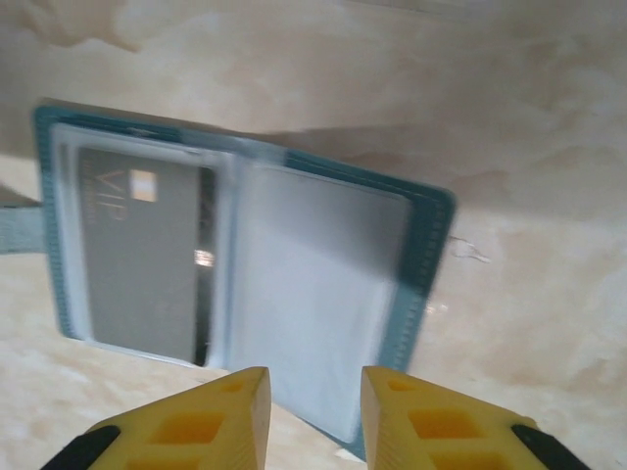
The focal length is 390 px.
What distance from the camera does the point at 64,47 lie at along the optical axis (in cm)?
13.6

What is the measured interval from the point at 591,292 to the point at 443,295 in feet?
0.175

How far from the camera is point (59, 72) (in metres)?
0.140

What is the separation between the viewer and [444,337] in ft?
0.514

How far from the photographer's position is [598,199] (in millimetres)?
130

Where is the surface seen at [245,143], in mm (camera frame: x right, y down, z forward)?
(-24, -34, 137)

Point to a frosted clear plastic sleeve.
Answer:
(313, 284)

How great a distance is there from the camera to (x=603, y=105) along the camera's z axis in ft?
0.394

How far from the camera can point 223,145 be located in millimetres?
137

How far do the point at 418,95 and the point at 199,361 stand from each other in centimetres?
13.4

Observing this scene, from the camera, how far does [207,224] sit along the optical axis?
5.59 inches

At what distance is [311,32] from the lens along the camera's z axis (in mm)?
124

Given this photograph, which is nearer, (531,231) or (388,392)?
(388,392)

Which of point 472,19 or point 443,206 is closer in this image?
point 472,19

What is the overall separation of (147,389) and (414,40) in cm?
19.1

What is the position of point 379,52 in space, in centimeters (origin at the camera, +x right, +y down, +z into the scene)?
(2.1, -6.0, 12.3)

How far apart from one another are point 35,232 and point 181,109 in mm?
85

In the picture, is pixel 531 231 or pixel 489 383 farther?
pixel 489 383
